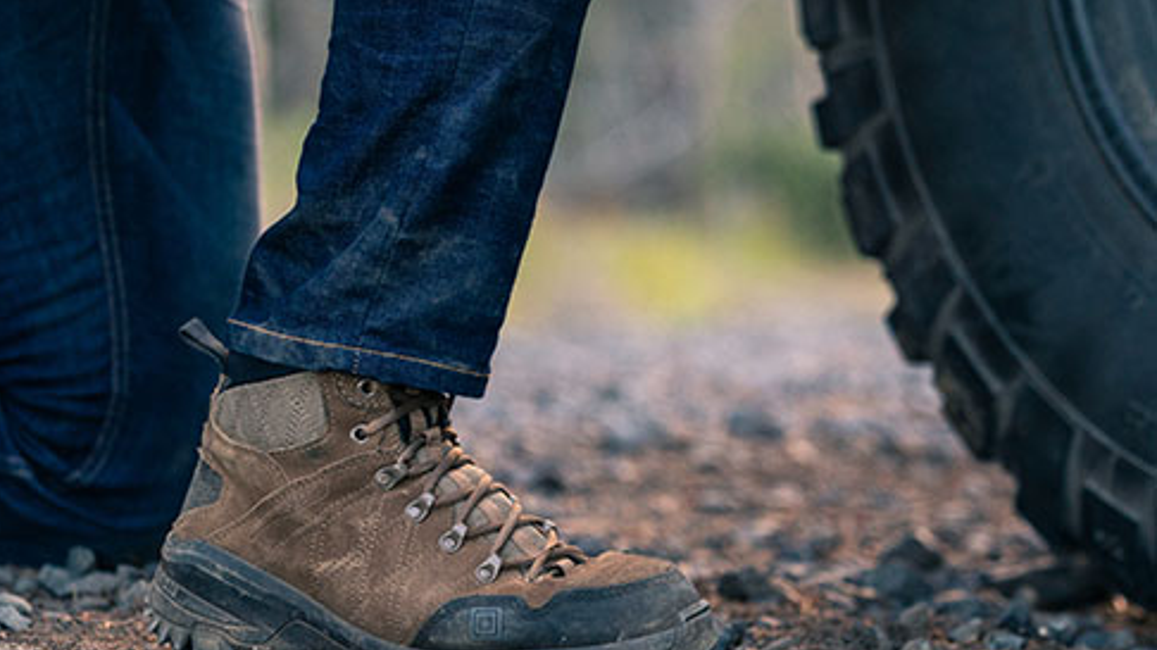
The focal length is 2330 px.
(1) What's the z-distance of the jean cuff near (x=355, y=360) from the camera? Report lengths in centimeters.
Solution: Approx. 120.9 centimeters.
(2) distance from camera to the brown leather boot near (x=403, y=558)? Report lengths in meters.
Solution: Approx. 1.236 meters.
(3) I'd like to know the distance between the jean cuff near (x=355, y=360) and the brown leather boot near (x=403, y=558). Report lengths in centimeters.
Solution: Approx. 11.2 centimeters.
